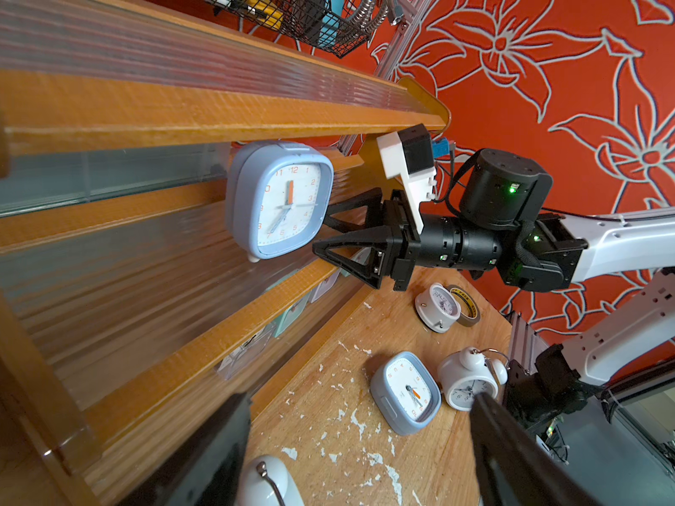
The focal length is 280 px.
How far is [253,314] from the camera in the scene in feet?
0.733

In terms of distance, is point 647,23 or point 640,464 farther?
point 640,464

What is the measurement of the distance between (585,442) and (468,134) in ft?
2.379

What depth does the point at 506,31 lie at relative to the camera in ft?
2.102

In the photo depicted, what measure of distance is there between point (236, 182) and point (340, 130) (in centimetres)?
8.8

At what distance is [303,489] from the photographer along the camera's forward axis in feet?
1.000

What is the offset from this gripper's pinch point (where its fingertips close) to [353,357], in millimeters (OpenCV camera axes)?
(20, 103, 345)

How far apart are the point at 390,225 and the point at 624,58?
68.0 cm

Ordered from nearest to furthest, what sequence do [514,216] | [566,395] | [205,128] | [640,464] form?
[205,128], [514,216], [566,395], [640,464]

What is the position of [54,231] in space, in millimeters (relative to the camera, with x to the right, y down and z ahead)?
(-184, -13, 200)

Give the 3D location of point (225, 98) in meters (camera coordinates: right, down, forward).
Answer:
(-0.049, -0.065, 0.129)

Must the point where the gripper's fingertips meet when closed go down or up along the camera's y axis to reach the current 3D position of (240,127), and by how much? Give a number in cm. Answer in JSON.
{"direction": "up", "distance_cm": 9.9}

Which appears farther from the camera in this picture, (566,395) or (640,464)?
(640,464)

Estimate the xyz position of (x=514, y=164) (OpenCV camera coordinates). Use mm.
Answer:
(178, -83, 269)

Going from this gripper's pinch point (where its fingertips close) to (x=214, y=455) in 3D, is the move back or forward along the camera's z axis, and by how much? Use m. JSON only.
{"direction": "back", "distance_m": 0.018}

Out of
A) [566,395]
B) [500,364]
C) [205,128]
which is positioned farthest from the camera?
[566,395]

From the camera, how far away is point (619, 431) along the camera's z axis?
65.8 cm

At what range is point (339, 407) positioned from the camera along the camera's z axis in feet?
1.245

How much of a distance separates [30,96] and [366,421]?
16.26 inches

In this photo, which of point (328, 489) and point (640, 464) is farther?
point (640, 464)

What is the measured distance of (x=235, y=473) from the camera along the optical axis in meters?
0.092

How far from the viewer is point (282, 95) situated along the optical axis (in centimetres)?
16.5

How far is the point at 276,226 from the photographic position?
25.2 centimetres

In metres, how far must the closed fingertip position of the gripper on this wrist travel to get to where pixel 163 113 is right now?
0.116

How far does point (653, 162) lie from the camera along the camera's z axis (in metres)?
0.547

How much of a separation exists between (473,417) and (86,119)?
140 millimetres

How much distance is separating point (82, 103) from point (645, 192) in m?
0.890
